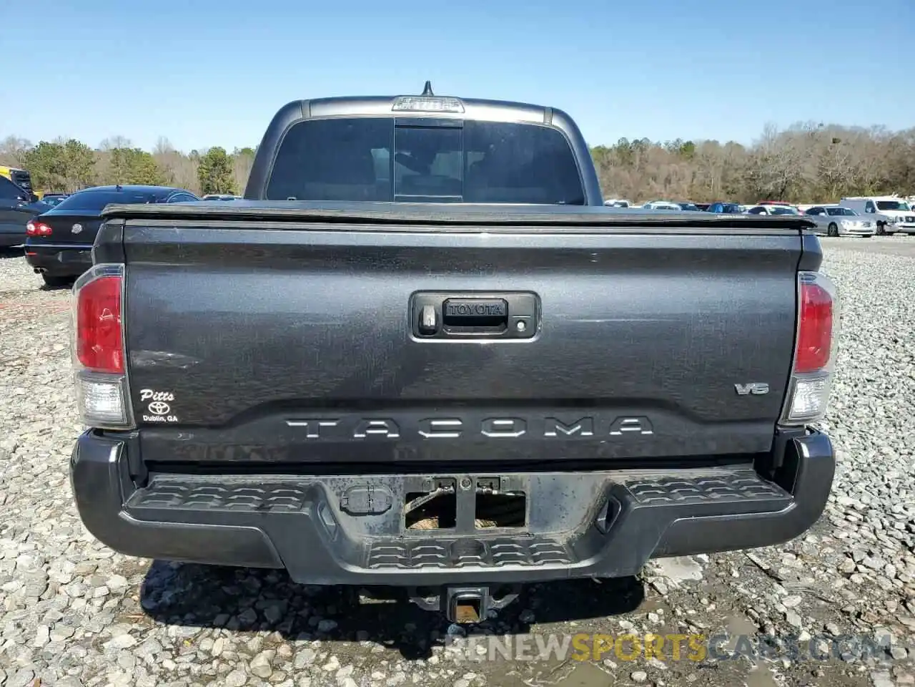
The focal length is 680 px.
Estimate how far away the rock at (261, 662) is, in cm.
255.9
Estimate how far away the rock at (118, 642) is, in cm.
264.7
